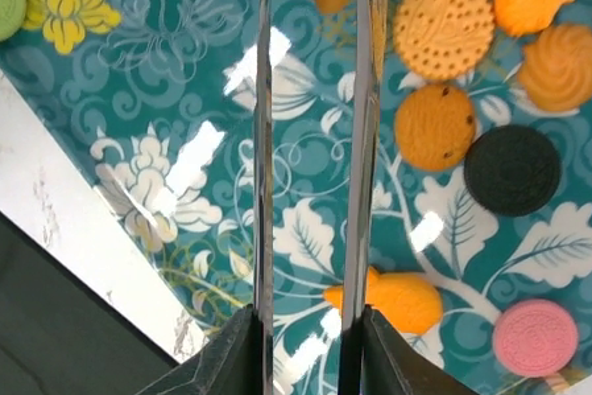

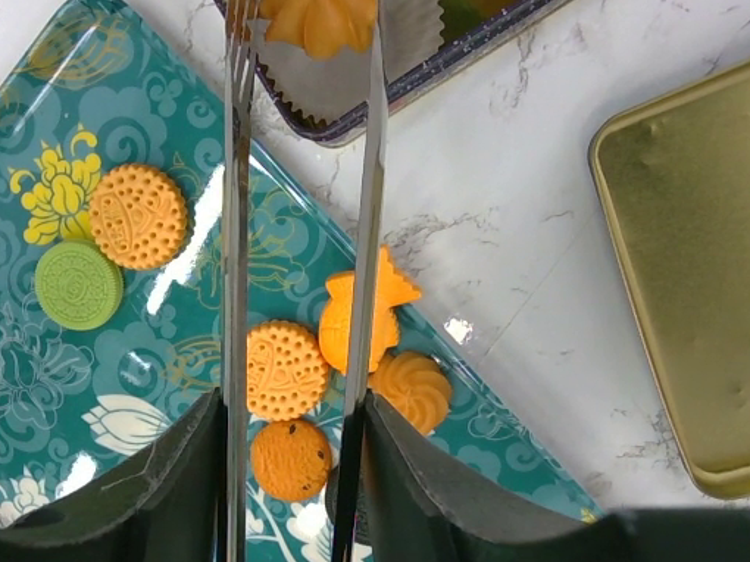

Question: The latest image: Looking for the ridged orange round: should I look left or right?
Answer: Left

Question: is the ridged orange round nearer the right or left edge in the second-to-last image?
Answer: Right

